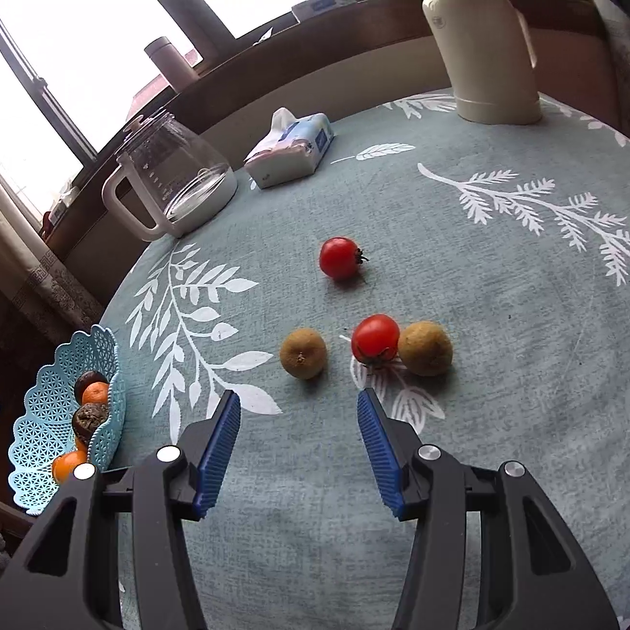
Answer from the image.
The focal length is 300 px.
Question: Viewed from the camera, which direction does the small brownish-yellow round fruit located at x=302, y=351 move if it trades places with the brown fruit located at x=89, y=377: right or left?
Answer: left

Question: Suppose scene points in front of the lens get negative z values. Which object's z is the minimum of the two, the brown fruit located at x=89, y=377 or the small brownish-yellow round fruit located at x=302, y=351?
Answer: the brown fruit

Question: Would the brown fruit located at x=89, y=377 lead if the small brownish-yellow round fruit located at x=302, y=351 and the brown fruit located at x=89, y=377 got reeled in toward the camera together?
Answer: no

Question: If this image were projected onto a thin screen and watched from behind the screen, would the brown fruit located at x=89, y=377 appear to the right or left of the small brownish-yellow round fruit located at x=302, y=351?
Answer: right

